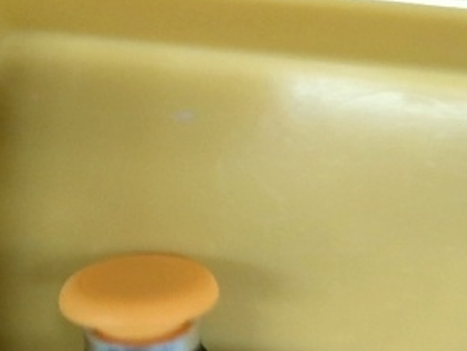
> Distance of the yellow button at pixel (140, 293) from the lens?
It's 15.9 cm away.
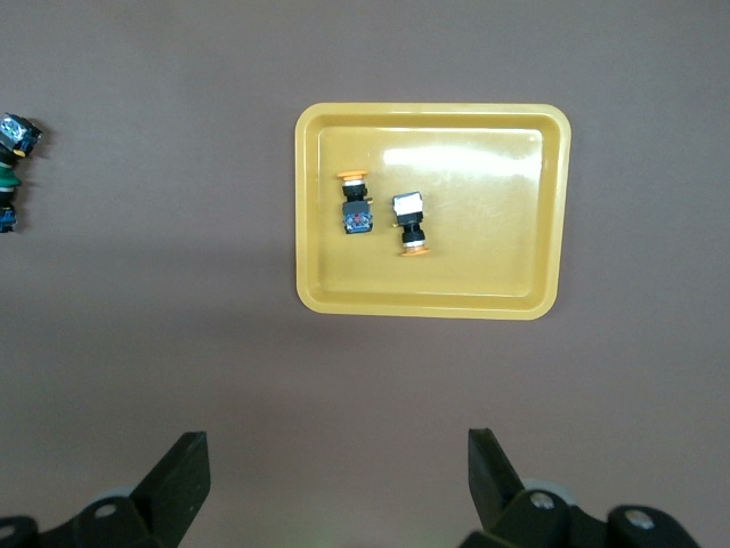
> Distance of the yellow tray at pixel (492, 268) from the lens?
It's 58.2 cm away.
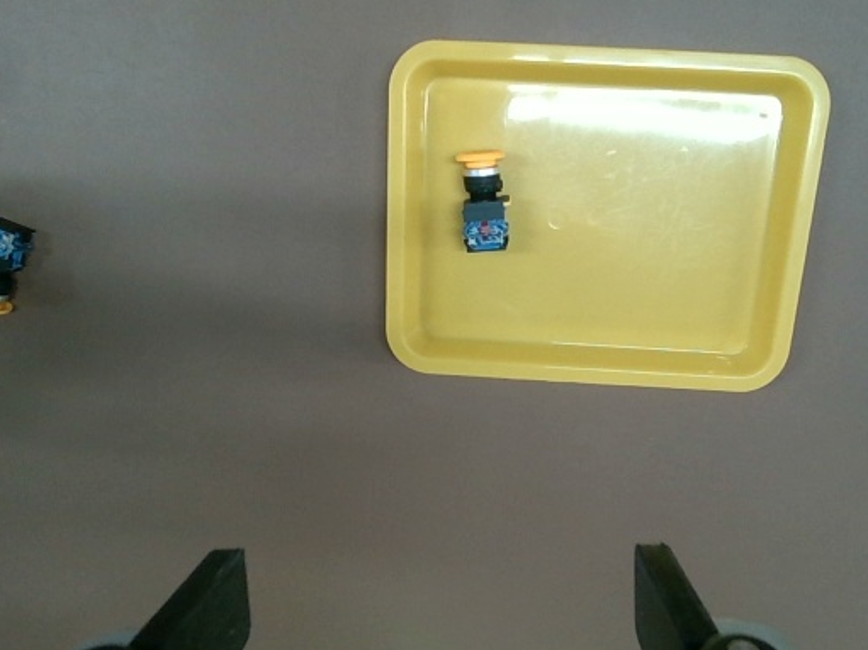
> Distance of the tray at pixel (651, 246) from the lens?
It's 54.7 cm away.
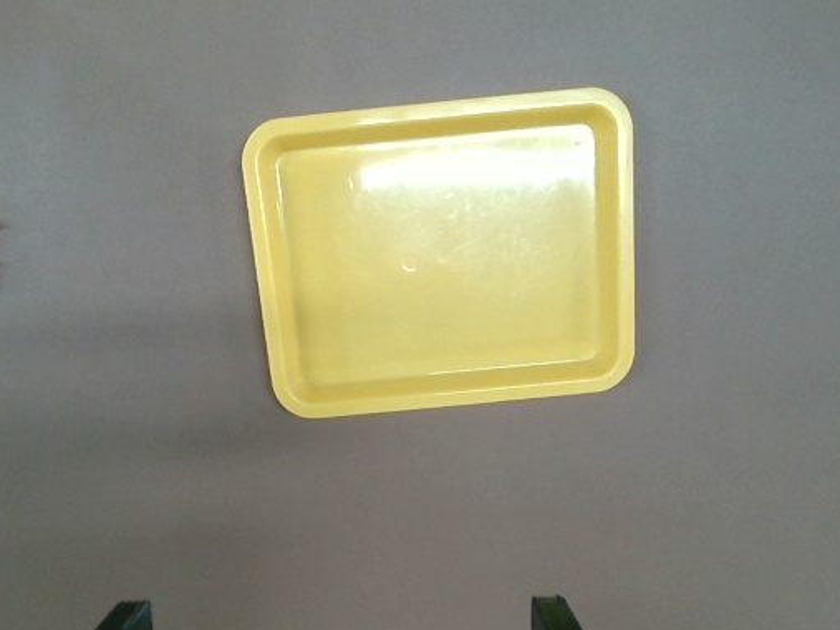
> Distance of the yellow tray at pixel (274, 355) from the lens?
It's 58.7 cm away.
